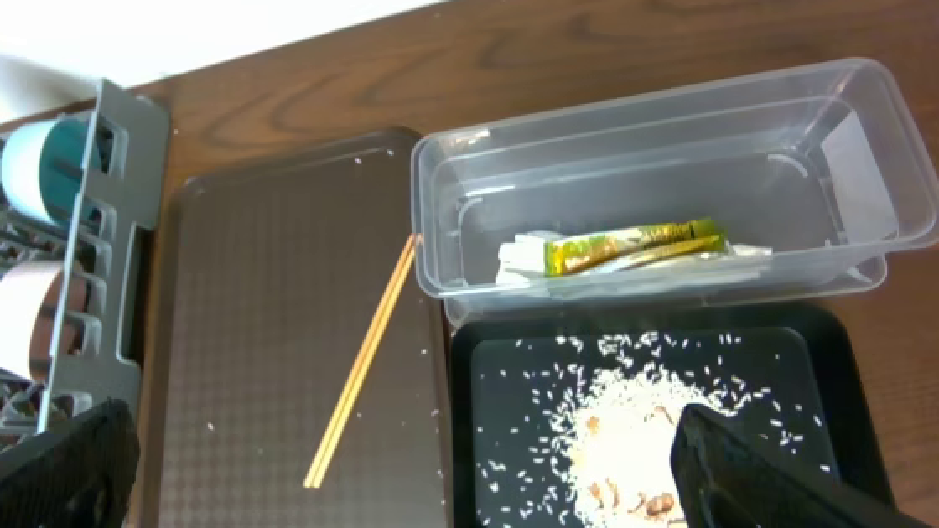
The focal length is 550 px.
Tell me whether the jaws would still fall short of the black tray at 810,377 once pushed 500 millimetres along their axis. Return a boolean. false
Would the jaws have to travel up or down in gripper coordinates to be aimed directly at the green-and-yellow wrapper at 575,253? down
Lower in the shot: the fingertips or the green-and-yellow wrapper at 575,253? the fingertips
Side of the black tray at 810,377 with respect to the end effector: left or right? right
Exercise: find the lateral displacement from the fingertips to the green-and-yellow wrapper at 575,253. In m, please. 0.138 metres to the right
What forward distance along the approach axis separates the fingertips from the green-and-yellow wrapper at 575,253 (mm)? ~317 millimetres
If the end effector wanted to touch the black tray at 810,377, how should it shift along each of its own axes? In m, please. 0.291 metres to the right; 0.169 metres down; 0.240 metres forward
